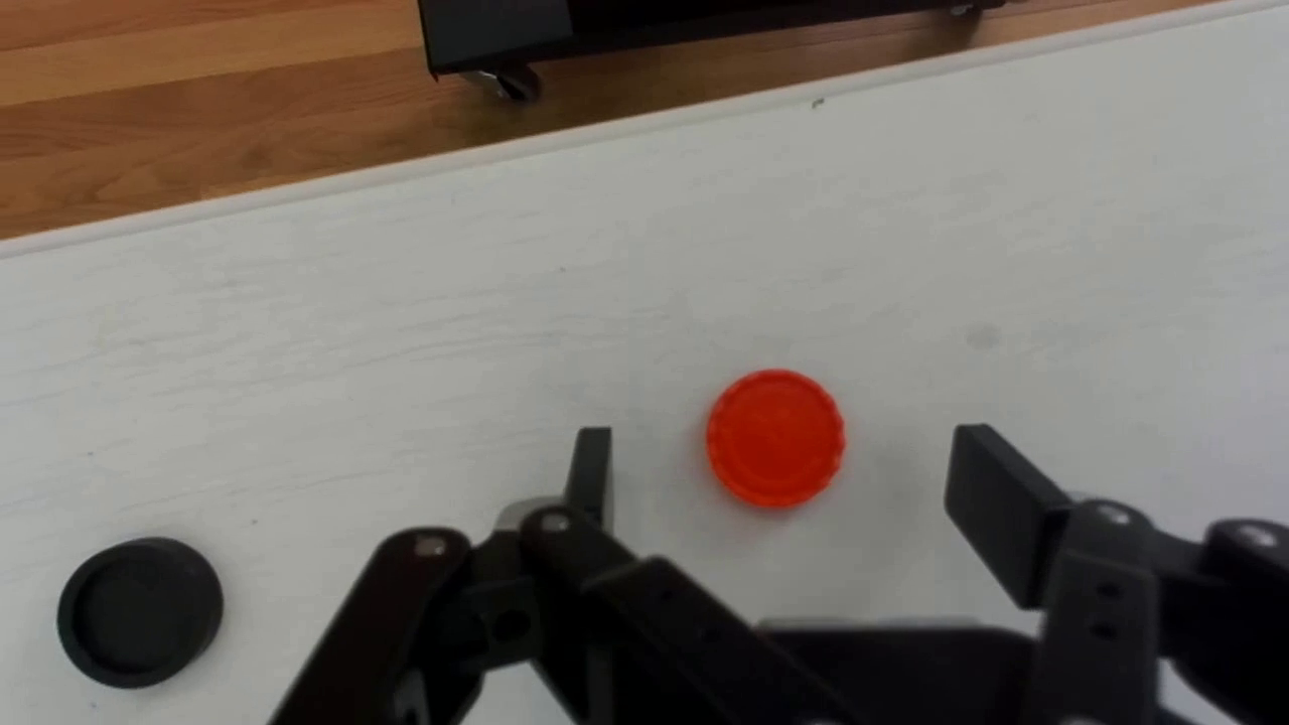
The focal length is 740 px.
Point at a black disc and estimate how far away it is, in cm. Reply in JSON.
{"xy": [141, 605], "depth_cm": 16.3}
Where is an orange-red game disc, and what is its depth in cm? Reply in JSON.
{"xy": [776, 431], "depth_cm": 17.2}
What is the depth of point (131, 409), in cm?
16.9
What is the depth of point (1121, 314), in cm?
18.0
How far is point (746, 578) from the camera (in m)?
0.17
